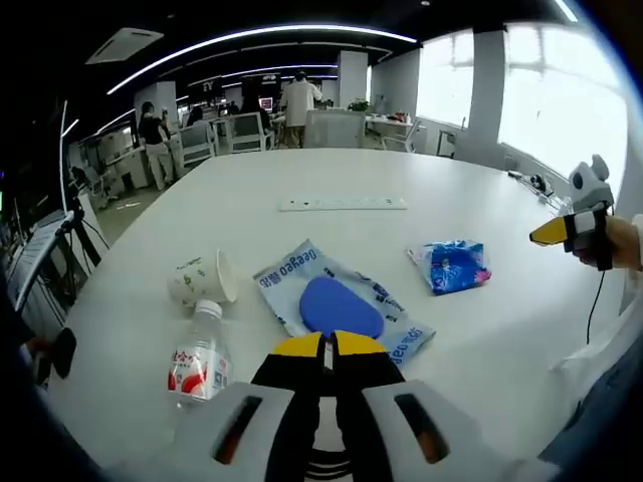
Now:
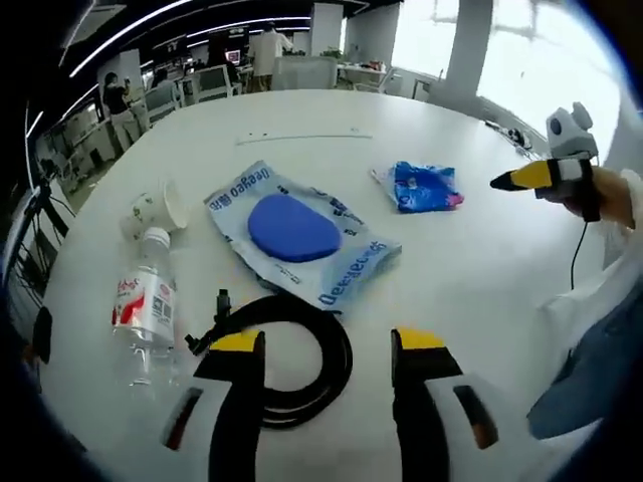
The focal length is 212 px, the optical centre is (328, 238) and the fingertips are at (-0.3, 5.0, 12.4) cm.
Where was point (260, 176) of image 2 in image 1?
[308, 257]
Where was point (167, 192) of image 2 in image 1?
[220, 267]
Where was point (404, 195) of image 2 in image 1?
[438, 277]
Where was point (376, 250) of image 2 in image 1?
[414, 336]
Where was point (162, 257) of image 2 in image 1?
[215, 329]
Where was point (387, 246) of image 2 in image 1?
[423, 332]
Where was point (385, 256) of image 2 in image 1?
[422, 343]
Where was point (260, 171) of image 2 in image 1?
[308, 252]
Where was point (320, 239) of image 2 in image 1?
[365, 326]
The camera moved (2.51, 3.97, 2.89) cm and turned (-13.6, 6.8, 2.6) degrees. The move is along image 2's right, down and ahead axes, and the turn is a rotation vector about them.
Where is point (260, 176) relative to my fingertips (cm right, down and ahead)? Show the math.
In image 1: (308, 257)
Lens distortion: too large to triangulate
Depth by eye ~ 26.0 cm
Right of the camera ~ -8.9 cm
Down from the camera ~ -8.2 cm
From the fingertips = (right, down, depth) - fingertips = (-8.9, -8.2, 26.0) - (-0.3, 5.0, 12.4) = (-8.6, -13.2, 13.6) cm
Between the fingers? no
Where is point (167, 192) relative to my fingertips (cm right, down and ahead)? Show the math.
In image 1: (220, 267)
Lens distortion: too large to triangulate
Depth by eye ~ 18.0 cm
Right of the camera ~ -17.8 cm
Down from the camera ~ -5.1 cm
From the fingertips = (right, down, depth) - fingertips = (-17.8, -5.1, 18.0) - (-0.3, 5.0, 12.4) = (-17.5, -10.1, 5.6) cm
Between the fingers? no
